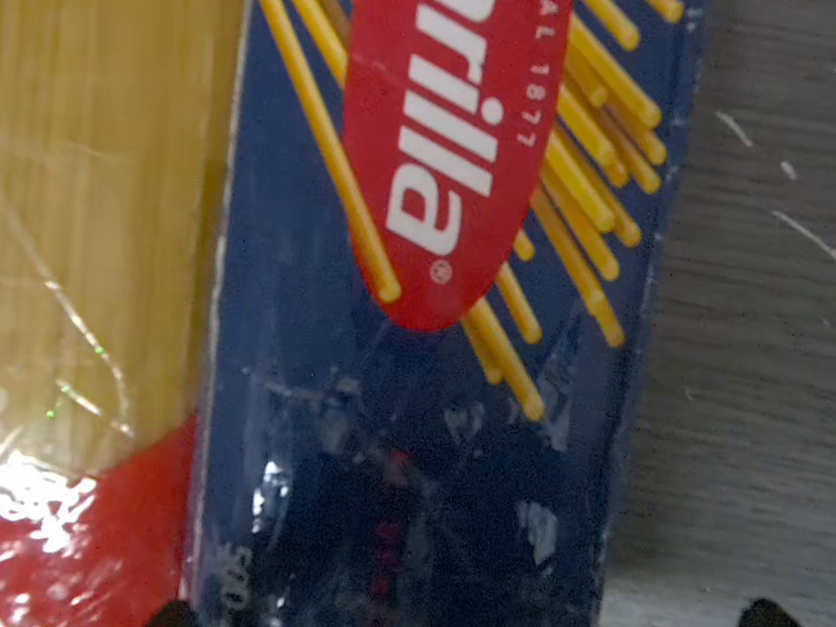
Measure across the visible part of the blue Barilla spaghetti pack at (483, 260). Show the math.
Real span ≈ 6.9 cm
Endpoints: (226, 227), (652, 282)
Apparent span = √((652 - 226)² + (282 - 227)²) = 430 px
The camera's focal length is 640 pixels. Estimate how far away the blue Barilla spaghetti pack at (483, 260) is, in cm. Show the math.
Depth = focal length × real span / apparent span = 640 × 6.9 / 430 = 10.3 cm
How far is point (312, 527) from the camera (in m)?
0.099
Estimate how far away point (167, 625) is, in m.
0.086
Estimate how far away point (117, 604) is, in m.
0.112
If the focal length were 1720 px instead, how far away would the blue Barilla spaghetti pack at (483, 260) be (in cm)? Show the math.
Depth = focal length × real span / apparent span = 1720 × 6.9 / 430 = 27.6 cm
